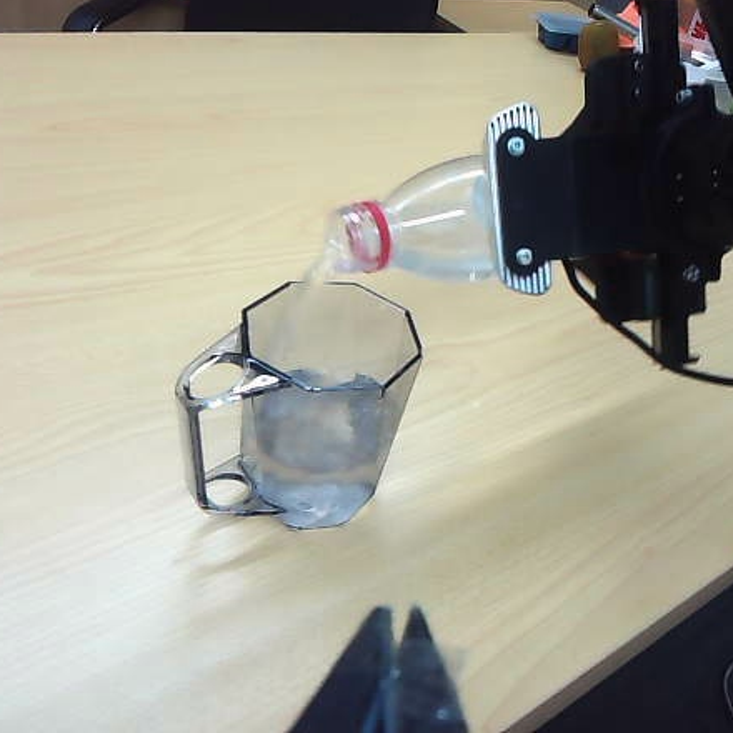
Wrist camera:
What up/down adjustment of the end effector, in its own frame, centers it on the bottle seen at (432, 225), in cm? down: 4.2 centimeters
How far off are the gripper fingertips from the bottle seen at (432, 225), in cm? 26.0 centimeters
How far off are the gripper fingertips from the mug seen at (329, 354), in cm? 28.7 centimeters
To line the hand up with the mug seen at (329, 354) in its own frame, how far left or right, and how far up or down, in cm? left: 6.3 centimeters, down: 11.0 centimeters
